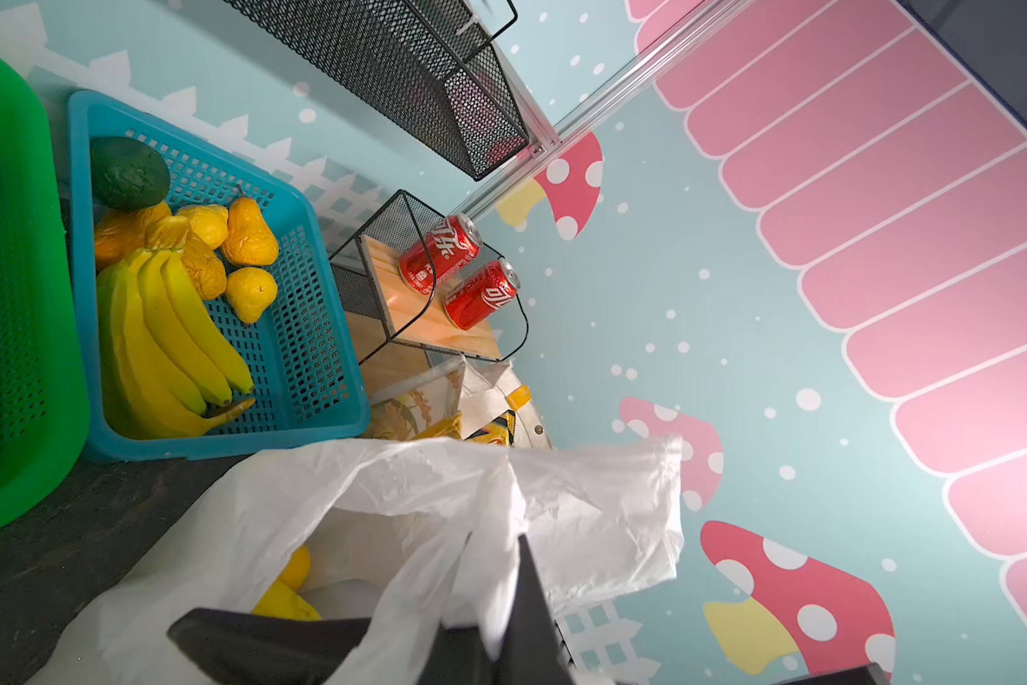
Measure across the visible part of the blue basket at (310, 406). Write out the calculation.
Real span ≈ 27.3 cm
Edges: (73, 280), (326, 260)
Span in the image = √((326 − 73)² + (280 − 260)²) = 254 px
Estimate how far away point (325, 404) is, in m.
0.511
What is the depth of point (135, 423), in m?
0.347
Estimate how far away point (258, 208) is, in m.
0.552
